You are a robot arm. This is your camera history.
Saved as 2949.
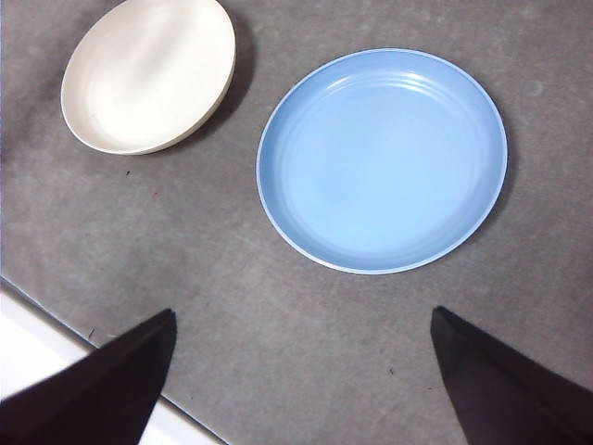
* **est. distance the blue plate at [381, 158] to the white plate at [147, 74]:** 10.6 inches
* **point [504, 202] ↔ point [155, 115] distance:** 13.3 inches
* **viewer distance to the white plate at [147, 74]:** 17.6 inches
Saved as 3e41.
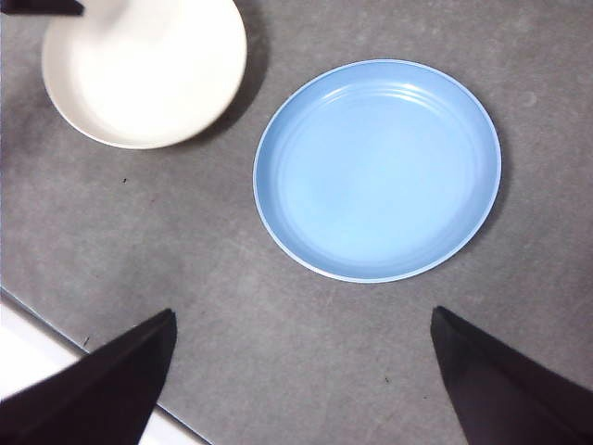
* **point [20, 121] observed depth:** 19.3 inches
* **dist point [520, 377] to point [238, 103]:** 15.3 inches
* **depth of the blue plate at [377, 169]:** 14.2 inches
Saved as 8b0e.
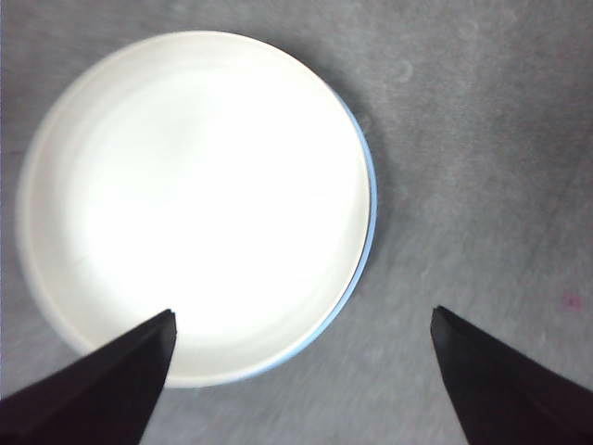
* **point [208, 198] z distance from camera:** 10.6 inches
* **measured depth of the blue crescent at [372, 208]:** 9.3 inches
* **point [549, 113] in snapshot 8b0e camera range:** 9.9 inches
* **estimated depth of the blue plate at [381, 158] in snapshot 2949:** 14.1 inches
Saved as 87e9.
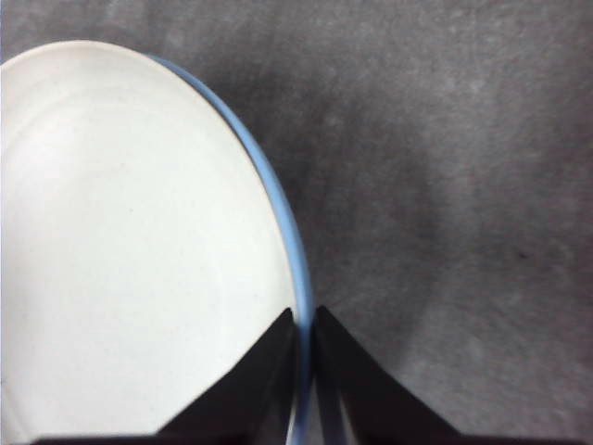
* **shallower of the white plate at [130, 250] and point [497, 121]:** the white plate at [130, 250]
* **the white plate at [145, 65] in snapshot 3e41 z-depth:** 17.9 inches
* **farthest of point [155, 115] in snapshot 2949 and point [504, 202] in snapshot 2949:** point [155, 115] in snapshot 2949
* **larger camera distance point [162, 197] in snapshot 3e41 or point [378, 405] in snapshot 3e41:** point [162, 197] in snapshot 3e41
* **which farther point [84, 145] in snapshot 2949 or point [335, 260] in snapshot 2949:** point [84, 145] in snapshot 2949
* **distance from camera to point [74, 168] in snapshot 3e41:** 17.6 inches
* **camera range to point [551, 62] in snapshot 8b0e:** 10.0 inches
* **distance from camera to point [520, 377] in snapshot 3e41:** 3.2 inches
